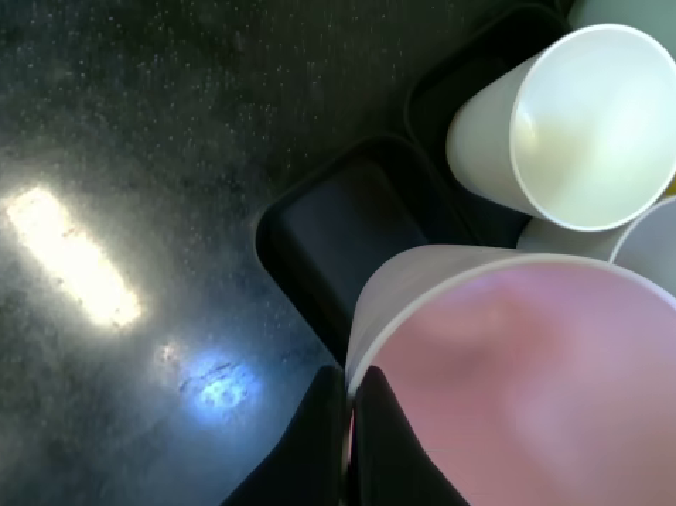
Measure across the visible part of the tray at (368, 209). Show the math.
Actual size ≈ 9.9 cm
Edge pixels: (290, 298), (439, 181)
Size in the image = √((439 - 290)² + (298 - 181)²) = 189 px
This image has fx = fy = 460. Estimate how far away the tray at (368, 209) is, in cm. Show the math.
Distance from the camera = focal length × actual size / size in the image = 460 × 9.9 / 189 = 24.1 cm
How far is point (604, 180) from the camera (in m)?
0.19
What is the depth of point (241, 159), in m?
0.23
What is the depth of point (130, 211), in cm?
22.7
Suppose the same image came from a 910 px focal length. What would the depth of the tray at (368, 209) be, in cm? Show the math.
Distance from the camera = focal length × actual size / size in the image = 910 × 9.9 / 189 = 47.7 cm
